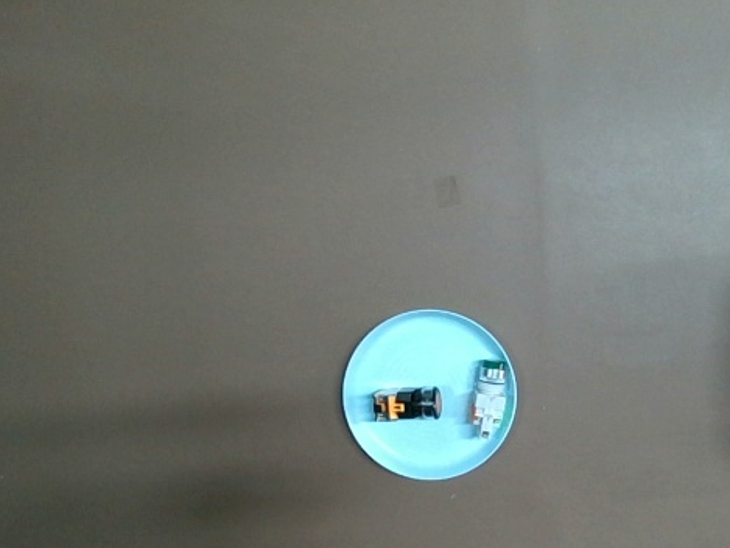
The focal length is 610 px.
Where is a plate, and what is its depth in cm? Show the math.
Location: (425, 346)
Edges: (343, 395), (515, 395)
Size in pixels = 515 - 343 = 172 px
Real size ≈ 18.5 cm
Depth = focal length · real size / size in pixels = 610 · 18.5 / 172 = 65.6 cm
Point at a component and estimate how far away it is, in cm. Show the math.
Location: (391, 403)
Edges: (373, 406), (440, 402)
Size in pixels = √((440 - 373)² + (406 - 402)²) = 67 px
Real size ≈ 7.0 cm
Depth = focal length · real size / size in pixels = 610 · 7.0 / 67 = 63.7 cm
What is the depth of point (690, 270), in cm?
63.0
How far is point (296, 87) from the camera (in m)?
0.622
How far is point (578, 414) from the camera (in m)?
0.655
